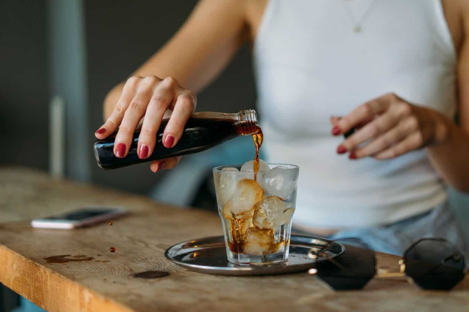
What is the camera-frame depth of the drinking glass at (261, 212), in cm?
66.6
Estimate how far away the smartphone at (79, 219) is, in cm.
104.9
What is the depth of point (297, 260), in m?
0.72
